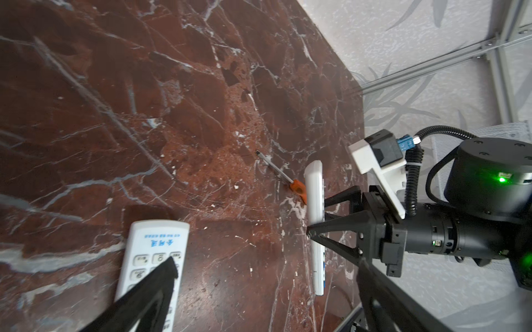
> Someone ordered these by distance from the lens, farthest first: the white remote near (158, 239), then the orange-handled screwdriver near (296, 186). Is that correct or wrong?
wrong
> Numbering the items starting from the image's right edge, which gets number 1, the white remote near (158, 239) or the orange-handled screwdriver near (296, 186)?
the orange-handled screwdriver
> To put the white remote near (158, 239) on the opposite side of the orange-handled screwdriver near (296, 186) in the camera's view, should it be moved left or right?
right
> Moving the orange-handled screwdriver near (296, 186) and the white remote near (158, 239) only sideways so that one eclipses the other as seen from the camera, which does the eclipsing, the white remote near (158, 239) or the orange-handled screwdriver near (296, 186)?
the white remote
